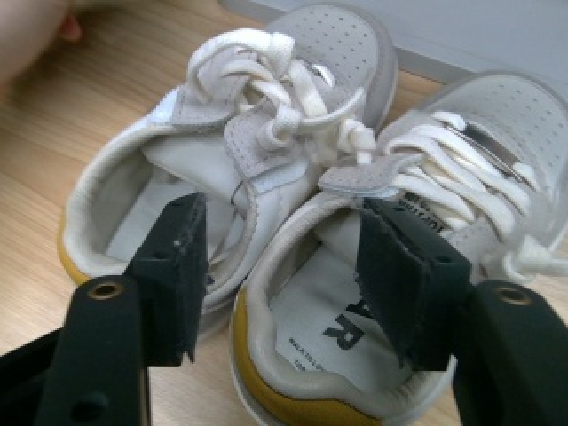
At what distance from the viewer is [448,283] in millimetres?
73

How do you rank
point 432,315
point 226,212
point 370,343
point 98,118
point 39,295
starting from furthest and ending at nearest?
point 98,118 > point 39,295 > point 370,343 > point 226,212 > point 432,315

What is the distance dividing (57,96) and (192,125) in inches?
4.74

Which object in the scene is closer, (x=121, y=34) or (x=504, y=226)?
(x=504, y=226)

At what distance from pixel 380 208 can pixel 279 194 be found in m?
0.030

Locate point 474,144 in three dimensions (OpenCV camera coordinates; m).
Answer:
(0.063, -0.023, 0.133)

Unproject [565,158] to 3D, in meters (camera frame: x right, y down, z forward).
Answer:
(0.096, -0.019, 0.141)

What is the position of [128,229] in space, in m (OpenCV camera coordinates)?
(-0.058, 0.006, 0.140)

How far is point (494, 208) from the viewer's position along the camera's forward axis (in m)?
0.124

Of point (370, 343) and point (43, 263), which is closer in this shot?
point (370, 343)

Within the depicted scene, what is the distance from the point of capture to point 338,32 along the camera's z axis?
0.153 meters

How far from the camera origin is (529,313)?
0.066 metres

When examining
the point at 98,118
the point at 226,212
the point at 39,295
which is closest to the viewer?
the point at 226,212

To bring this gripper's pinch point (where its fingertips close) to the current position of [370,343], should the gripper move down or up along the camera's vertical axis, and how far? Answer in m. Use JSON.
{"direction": "down", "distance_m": 0.036}

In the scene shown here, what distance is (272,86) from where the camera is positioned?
0.350 feet

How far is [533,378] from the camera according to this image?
0.053 m

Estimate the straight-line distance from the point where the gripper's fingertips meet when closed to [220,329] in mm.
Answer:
63

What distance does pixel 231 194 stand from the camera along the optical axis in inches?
4.31

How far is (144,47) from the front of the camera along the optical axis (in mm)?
195

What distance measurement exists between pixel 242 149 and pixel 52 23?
0.332ft

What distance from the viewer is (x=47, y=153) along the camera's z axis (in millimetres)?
176

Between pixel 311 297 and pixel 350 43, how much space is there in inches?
3.84

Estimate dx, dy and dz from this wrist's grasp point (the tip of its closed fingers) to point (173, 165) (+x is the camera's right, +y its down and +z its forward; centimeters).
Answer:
(-3.5, -2.2, 1.0)

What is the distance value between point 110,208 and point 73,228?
0.033m

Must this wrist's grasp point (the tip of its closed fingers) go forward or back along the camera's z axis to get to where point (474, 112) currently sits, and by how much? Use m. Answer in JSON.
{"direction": "forward", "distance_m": 0.032}

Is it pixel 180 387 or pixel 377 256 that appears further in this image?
pixel 180 387

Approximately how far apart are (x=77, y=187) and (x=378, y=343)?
0.352 ft
